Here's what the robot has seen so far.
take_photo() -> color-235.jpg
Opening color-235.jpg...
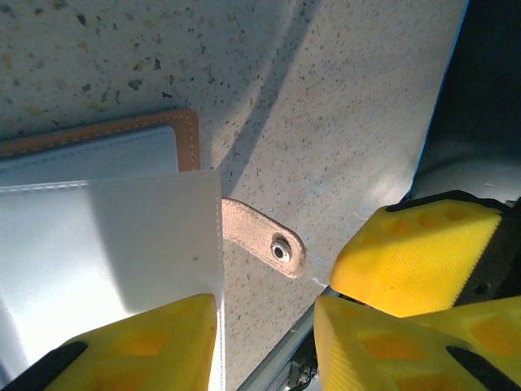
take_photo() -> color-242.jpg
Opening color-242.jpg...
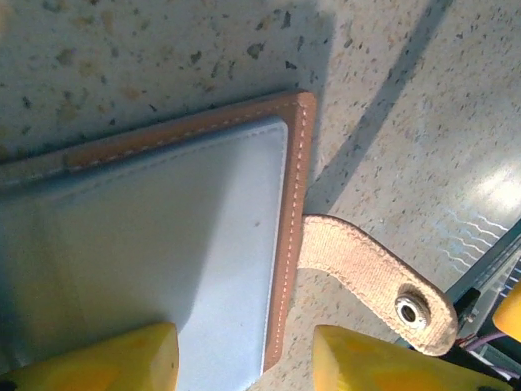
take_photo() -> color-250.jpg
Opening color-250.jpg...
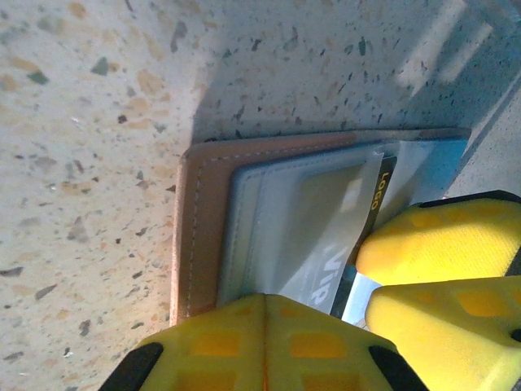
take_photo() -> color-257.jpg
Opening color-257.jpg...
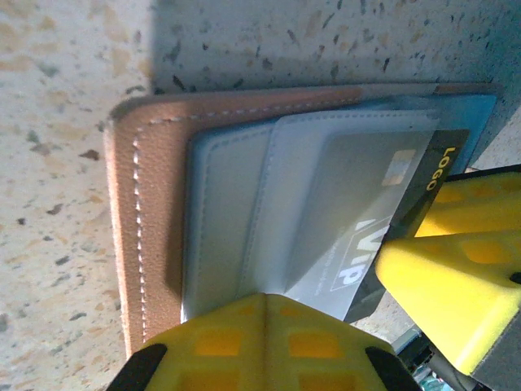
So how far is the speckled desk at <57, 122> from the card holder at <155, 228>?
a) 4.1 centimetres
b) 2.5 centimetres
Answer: b
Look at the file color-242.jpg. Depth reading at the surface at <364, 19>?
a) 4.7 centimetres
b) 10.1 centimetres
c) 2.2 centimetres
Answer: b
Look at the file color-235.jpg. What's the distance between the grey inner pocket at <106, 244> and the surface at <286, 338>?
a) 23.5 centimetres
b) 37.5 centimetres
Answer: a
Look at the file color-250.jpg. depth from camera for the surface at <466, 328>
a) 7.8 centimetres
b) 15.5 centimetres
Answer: a
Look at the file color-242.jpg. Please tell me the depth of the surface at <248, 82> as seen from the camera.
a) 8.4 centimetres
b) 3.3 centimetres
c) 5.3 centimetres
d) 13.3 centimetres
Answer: a
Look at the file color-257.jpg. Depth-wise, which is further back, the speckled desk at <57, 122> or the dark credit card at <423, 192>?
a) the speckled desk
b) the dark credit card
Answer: b
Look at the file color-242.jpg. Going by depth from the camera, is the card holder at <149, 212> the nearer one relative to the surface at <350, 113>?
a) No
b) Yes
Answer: b
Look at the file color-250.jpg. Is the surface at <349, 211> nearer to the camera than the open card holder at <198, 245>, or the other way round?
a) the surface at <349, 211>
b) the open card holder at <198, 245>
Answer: b
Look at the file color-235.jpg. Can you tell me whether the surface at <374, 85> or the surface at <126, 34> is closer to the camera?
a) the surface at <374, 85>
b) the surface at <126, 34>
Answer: b
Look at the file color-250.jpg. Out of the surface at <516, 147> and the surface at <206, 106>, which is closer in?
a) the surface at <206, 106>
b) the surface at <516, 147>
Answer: a
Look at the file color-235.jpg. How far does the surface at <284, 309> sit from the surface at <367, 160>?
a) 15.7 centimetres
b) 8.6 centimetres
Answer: a
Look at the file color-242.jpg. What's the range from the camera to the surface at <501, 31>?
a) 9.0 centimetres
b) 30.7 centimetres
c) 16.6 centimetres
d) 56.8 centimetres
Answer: c
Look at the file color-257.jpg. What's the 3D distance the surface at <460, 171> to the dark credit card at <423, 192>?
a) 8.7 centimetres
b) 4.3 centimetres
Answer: b
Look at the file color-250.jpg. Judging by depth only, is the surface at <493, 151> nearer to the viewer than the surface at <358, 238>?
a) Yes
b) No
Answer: b
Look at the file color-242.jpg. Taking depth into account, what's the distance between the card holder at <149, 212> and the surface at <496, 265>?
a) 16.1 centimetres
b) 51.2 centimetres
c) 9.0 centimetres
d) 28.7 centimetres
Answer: b
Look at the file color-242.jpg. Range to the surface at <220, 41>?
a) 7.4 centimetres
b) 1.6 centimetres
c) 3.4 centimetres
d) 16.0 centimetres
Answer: a
